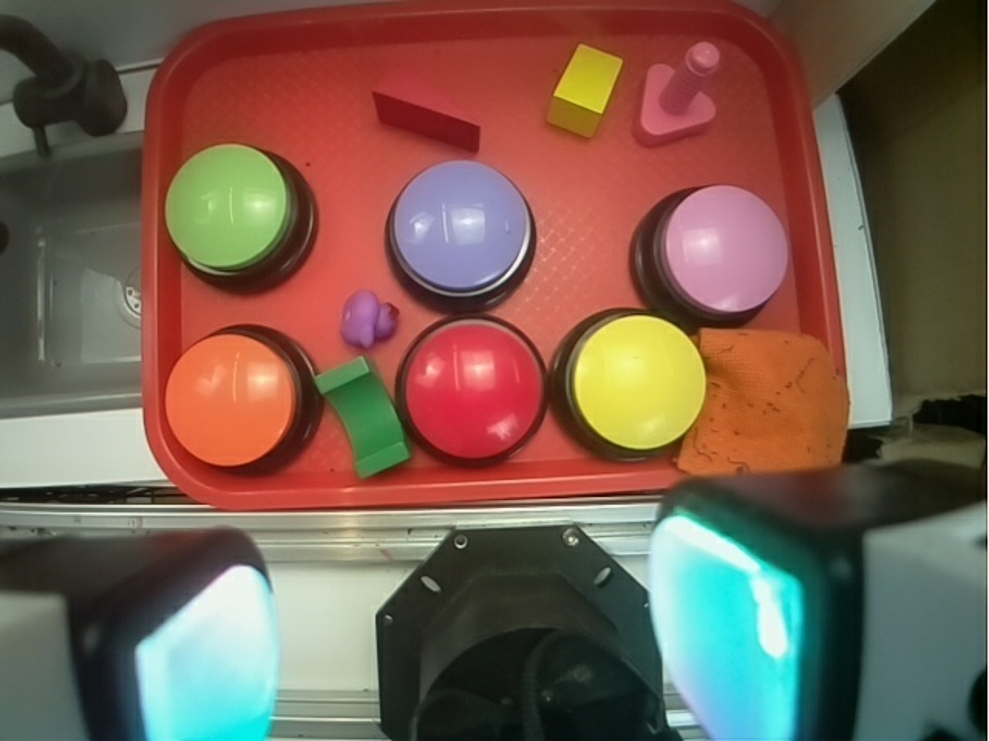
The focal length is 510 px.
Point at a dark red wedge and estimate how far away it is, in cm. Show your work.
Pixel: (425, 115)
Endpoints: (374, 105), (479, 140)
Size in the image = √((479 − 374)² + (140 − 105)²) = 111 px
True size ≈ 6.6 cm
Distance from the camera = focal length × true size ÷ size in the image = 510 × 6.6 ÷ 111 = 30.3 cm
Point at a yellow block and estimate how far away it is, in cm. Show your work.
Pixel: (587, 90)
Endpoints: (560, 82), (608, 100)
Size in the image = √((608 − 560)² + (100 − 82)²) = 51 px
True size ≈ 2.9 cm
Distance from the camera = focal length × true size ÷ size in the image = 510 × 2.9 ÷ 51 = 29.0 cm
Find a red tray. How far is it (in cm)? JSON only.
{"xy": [496, 33], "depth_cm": 31.0}
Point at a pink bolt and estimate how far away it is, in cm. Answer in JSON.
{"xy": [676, 96], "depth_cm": 28.2}
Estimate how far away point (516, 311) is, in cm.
30.1
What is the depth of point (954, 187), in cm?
26.4
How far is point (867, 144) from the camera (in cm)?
31.9
